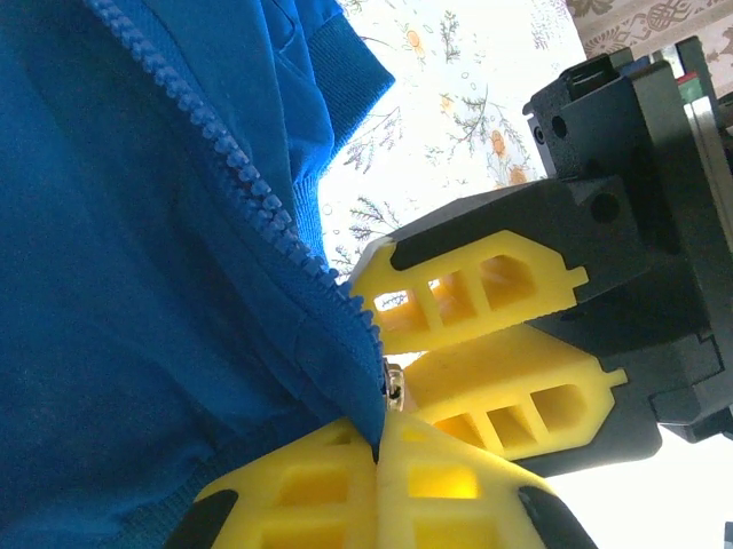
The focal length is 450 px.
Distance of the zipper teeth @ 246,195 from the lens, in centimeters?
9.4 cm

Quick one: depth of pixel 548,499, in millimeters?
61 mm

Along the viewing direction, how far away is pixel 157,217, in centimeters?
11.7 cm

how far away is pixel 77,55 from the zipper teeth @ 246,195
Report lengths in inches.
2.6 in

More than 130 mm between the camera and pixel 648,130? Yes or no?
no

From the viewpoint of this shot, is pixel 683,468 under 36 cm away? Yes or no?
no

